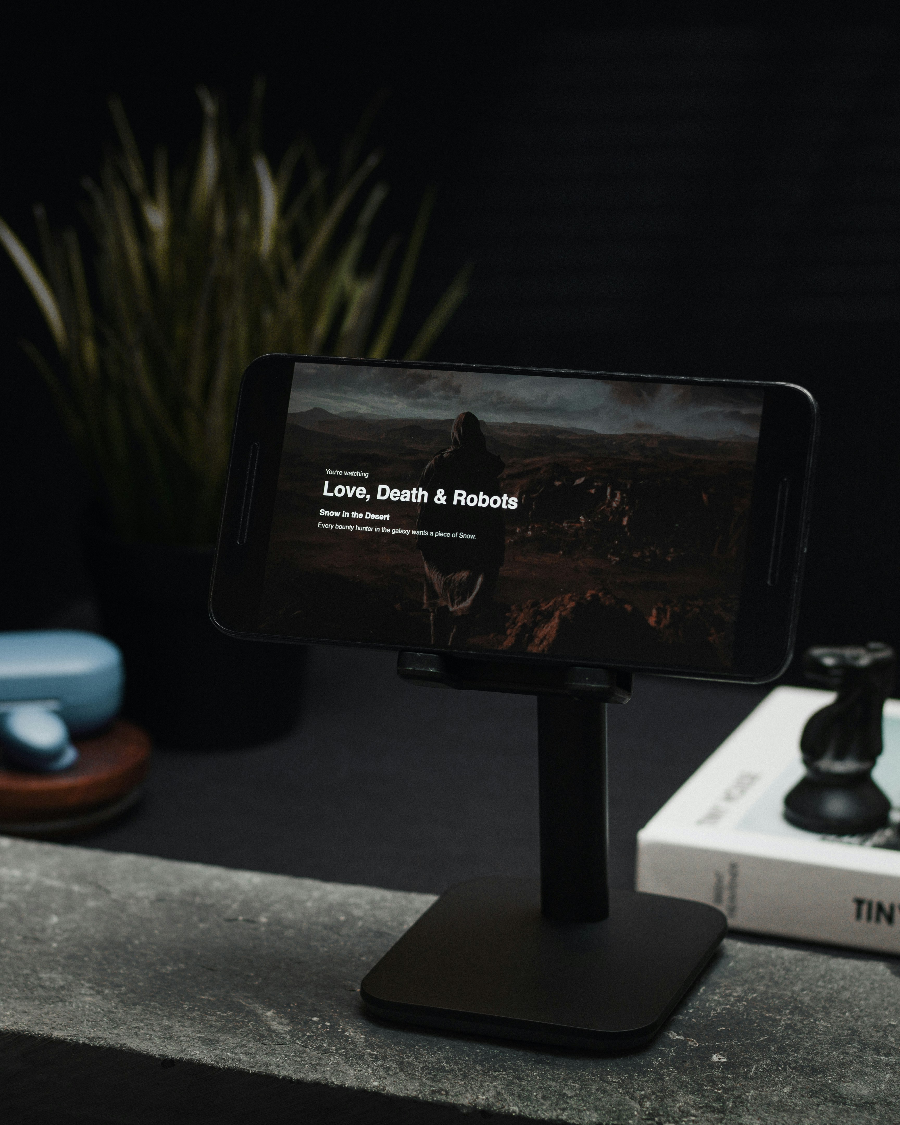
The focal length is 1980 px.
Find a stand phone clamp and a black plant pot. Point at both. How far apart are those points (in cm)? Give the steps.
Stand phone clamp: pixel (556, 919), depth ≈ 54.1 cm
Black plant pot: pixel (187, 648), depth ≈ 78.6 cm
Difference across the image ≈ 14.7 cm
Depth difference = 78.6 − 54.1 = 24.5 cm
Straight-line distance = √(difference across the image² + depth difference²) = √(14.7² + 24.5²) = 28.6 cm
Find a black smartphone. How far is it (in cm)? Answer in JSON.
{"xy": [517, 513], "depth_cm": 50.3}
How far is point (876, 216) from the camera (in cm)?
88.9
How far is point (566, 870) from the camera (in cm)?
53.5
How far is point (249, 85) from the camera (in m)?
1.002
